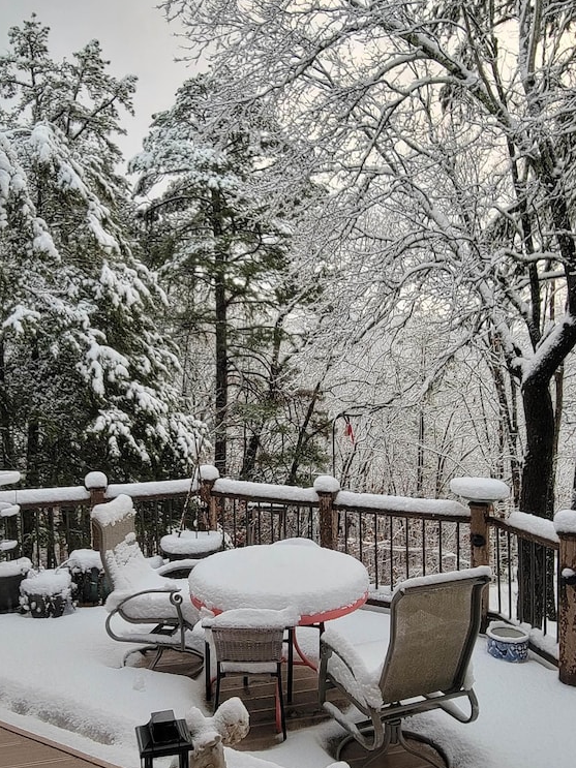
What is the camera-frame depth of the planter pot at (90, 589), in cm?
498.0
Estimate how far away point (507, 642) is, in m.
3.91
